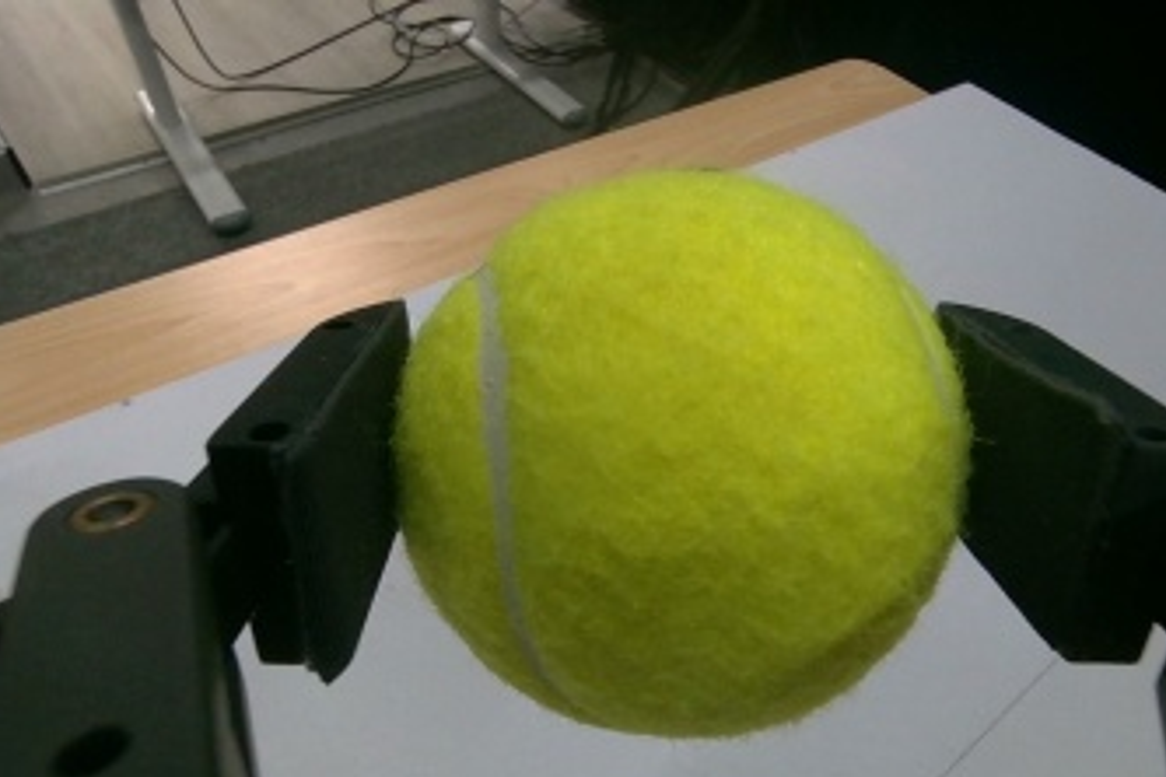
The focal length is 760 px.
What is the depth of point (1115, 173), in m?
0.513
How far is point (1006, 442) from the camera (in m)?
0.093
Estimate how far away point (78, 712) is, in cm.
5.2
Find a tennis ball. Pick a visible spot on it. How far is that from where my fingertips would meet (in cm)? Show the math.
Where the fingertips would meet: pixel (653, 387), depth ≈ 10.8 cm
Tennis ball: pixel (684, 428), depth ≈ 7.6 cm
Ahead = object depth − fingertip depth = 7.6 − 10.8 = -3.2 cm
Right of the fingertips ≈ 0.2 cm
Down from the fingertips ≈ 0.5 cm
Straight-line distance = √(ahead² + right² + down²) = √((-3.2)² + 0.2² + 0.5²) = 3.2 cm
